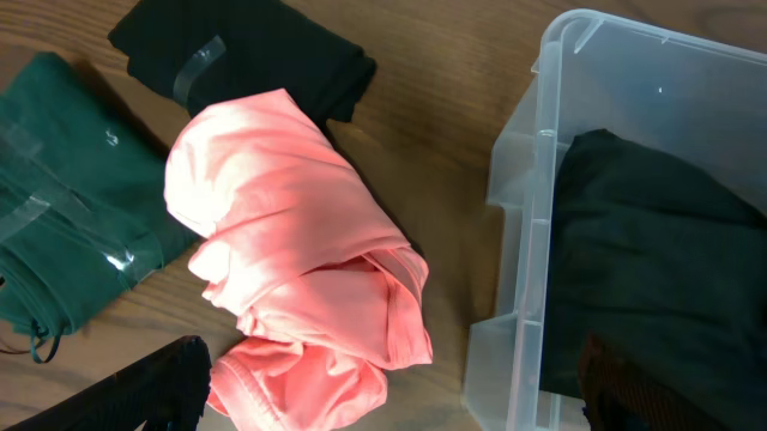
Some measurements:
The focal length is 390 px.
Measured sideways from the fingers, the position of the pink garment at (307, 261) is 50 millimeters to the left.
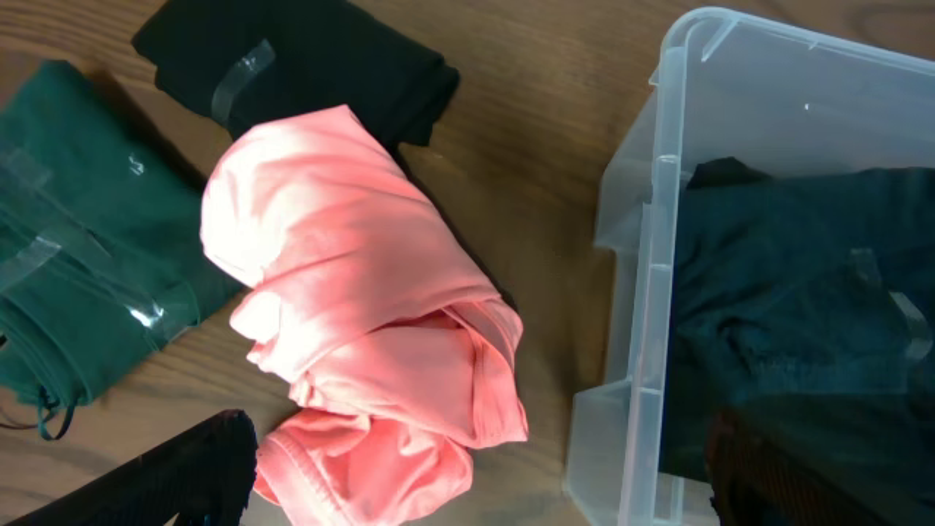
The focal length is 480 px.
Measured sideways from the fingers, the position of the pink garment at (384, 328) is 45 millimeters to the left.
